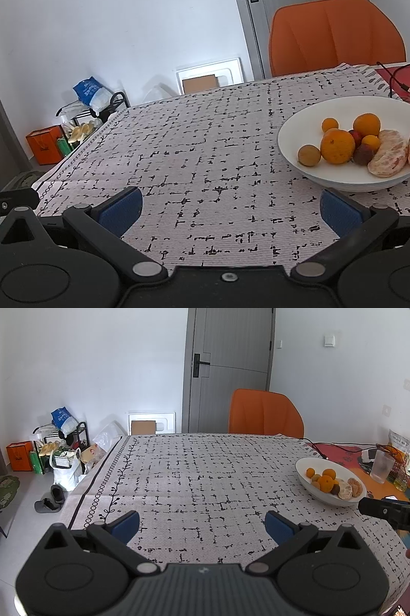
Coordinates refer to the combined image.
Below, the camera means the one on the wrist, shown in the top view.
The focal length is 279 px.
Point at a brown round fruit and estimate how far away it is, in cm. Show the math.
Pixel: (309, 156)
Endpoints: (297, 155), (321, 155)
Span in the image = 321 - 297 = 24 px
Real span ≈ 2.8 cm
Depth = focal length · real span / span in the image = 279 · 2.8 / 24 = 32.5 cm
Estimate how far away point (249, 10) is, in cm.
172.2
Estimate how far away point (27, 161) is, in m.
2.298
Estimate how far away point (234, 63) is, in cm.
188.1
